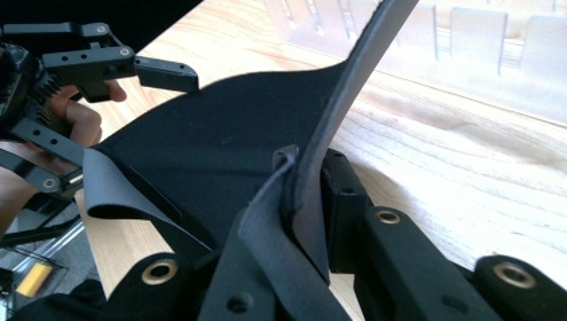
<question>how far away is the surface at (490,137) from the camera in this shot
[A] 8.8 centimeters
[B] 40.0 centimeters
[C] 4.1 centimeters
[D] 18.8 centimeters</question>
<answer>D</answer>
<question>how far away is the surface at (70,209) from the camera in this shot
[A] 225.2 centimeters
[B] 131.4 centimeters</question>
<answer>B</answer>
<question>how far away is the surface at (451,147) from the camera in this shot
[A] 41.5 centimeters
[B] 19.3 centimeters
[C] 89.3 centimeters</question>
<answer>B</answer>
